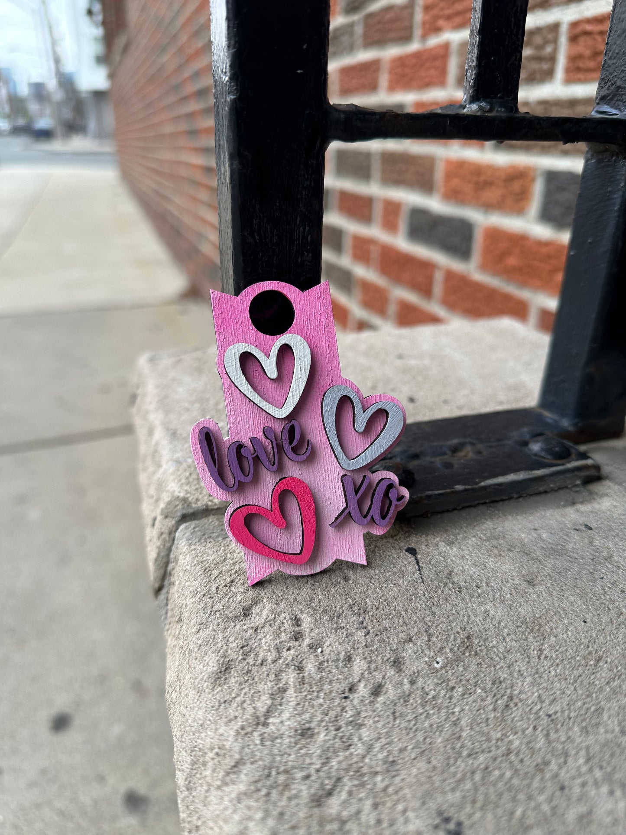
**Question:** What's the distance from my viewpoint to the red brick at <488, 184>?
A: 145.3 centimeters B: 92.8 centimeters
**Answer:** B

